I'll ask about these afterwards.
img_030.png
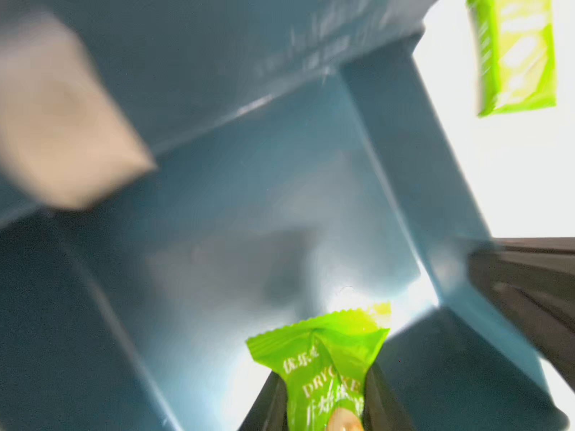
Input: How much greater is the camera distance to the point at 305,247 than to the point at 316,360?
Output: 2.9 inches
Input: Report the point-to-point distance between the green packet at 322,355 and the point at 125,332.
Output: 5.2 inches
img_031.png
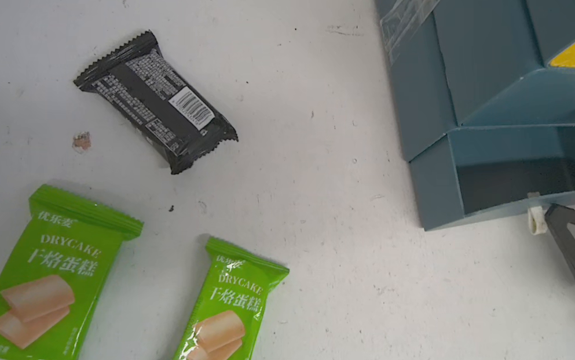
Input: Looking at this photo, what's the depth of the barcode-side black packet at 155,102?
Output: 10.5 inches
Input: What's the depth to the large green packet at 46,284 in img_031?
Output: 9.3 inches
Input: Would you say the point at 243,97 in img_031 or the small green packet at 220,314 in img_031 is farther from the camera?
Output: the point at 243,97 in img_031
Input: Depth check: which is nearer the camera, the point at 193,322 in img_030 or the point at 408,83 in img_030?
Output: the point at 408,83 in img_030
